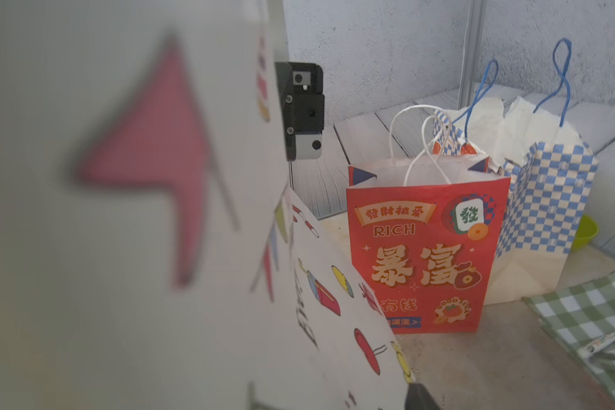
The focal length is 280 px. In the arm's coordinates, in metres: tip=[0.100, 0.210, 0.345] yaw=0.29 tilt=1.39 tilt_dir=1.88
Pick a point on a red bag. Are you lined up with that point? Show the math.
Red bag: at (420, 259)
Spot straight below the gripper: below the image
Offset right in the image ≈ 0.087 m
Offset up in the image ≈ 0.257 m
Image right, in the arm's axes = (cos(yaw), sin(yaw)) = (cos(0.29), sin(0.29)) = (0.958, 0.286)
Image up, in the arm's axes = (-sin(yaw), cos(yaw)) = (-0.286, 0.958)
Move = offset right × image right + offset up × image up = 0.087 × (0.958, 0.286) + 0.257 × (-0.286, 0.958) = (0.010, 0.271) m
Goal = tip + move = (0.100, 0.210) + (0.010, 0.271) = (0.110, 0.481) m
Distance to move = √(0.010² + 0.271²) = 0.271 m
Lined up (within 0.02 m)? 0.271 ≥ 0.02, so no
